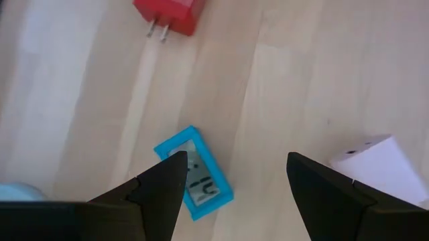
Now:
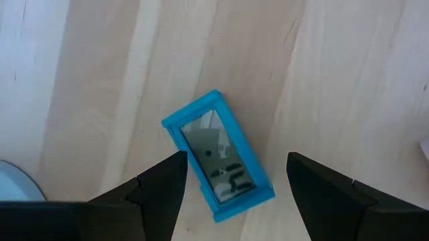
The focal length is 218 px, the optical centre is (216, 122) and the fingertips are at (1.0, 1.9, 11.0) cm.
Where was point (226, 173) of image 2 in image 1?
[200, 183]
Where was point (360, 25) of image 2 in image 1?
[287, 82]
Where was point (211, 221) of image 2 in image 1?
[190, 220]
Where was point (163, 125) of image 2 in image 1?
[155, 151]
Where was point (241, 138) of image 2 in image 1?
[210, 158]
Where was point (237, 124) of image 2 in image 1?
[207, 149]
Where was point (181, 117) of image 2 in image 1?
[168, 145]
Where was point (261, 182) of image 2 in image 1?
[224, 189]
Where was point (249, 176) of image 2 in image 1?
[216, 185]
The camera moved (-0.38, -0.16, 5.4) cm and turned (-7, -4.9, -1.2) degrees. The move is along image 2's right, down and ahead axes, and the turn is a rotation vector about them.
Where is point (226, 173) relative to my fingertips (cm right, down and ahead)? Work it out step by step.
In image 1: (200, 183)
Lens distortion: small
With the camera's turn undone = (200, 183) rotated by (7, 4.9, 1.2) degrees = (218, 155)
Shift in y = 155 - 173 = -18 px
Pixels from centre = 155 - 122 = 33 px
Depth = (focal length * move down - pixels from centre * move ahead) / shift = (218 * (-0.16) - 33 * 5.4) / (-18) = (-34.88 - 178.2) / (-18) = -213.08 / (-18) = 11.8 cm
Right of the camera = (x - centre x) * depth / focal length = (226 - 216) * 11.8 / 218 = 0.5 cm
Down from the camera = (y - centre y) * depth / focal length = (173 - 122) * 11.8 / 218 = 2.8 cm
Offset = (right, down, depth) - fingertips = (0.5, 2.8, 11.8) - (1.0, 1.9, 11.0) = (-0.5, 0.9, 0.8) cm
Would closing now pinch that exact spot? maybe
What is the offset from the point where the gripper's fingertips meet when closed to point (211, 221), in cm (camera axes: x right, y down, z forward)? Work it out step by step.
In image 1: (190, 220)
Lens distortion: small
With the camera's turn undone = (190, 220) rotated by (7, 4.9, 1.2) degrees = (208, 189)
Shift in y = 189 - 221 = -32 px
Pixels from centre = 189 - 122 = 67 px
Depth = (focal length * move down - pixels from centre * move ahead) / shift = (218 * (-0.16) - 67 * 5.4) / (-32) = (-34.88 - 361.8) / (-32) = -396.68 / (-32) = 12.4 cm
Right of the camera = (x - centre x) * depth / focal length = (211 - 216) * 12.4 / 218 = -0.3 cm
Down from the camera = (y - centre y) * depth / focal length = (221 - 122) * 12.4 / 218 = 5.6 cm
Offset = (right, down, depth) - fingertips = (-0.3, 5.6, 12.4) - (1.0, 1.9, 11.0) = (-1.3, 3.7, 1.4) cm
Would closing now pinch that exact spot? no
